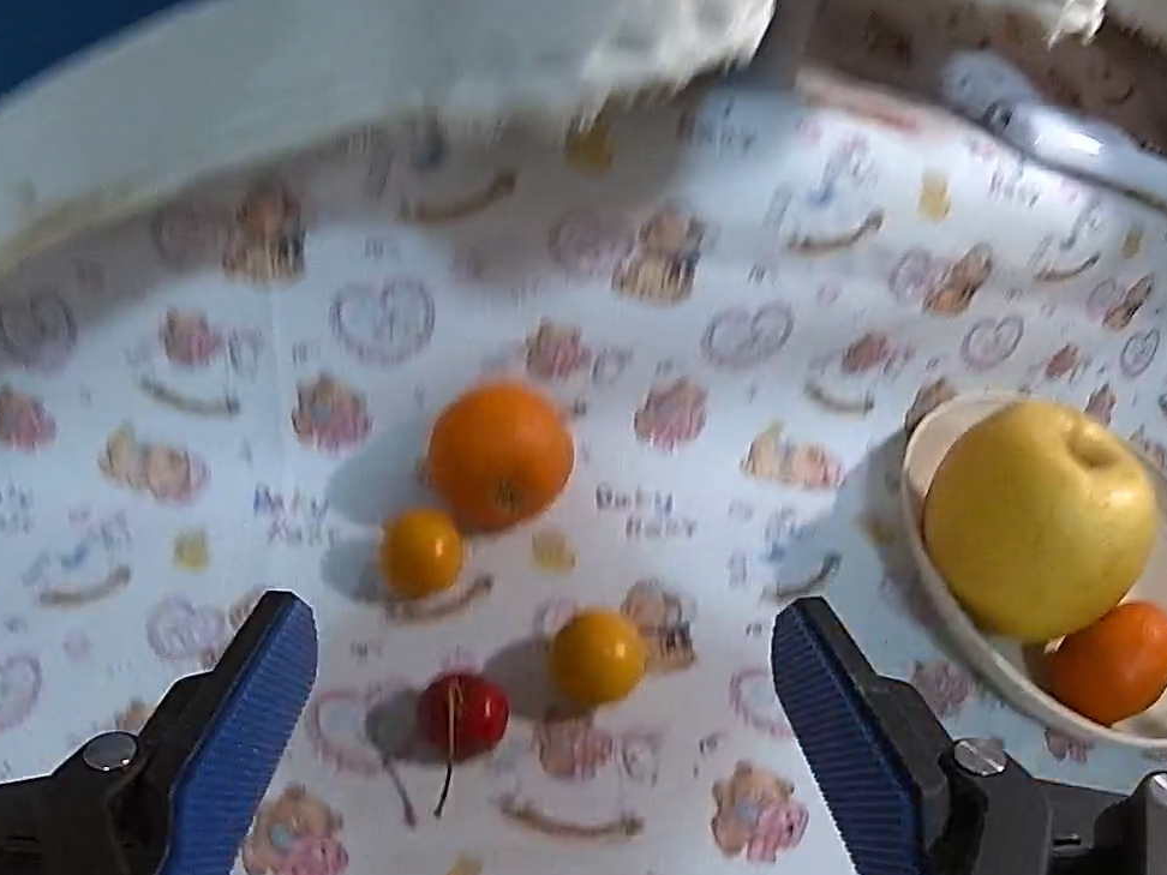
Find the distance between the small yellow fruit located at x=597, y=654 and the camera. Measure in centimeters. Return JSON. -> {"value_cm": 20.3}
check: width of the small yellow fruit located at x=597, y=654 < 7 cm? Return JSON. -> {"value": true}
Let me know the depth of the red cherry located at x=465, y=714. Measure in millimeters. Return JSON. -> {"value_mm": 191}
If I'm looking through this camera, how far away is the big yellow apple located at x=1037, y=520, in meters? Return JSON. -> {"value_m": 0.189}
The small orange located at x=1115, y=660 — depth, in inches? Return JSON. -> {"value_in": 7.0}
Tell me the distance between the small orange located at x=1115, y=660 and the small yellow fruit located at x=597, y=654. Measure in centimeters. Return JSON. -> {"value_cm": 17.8}
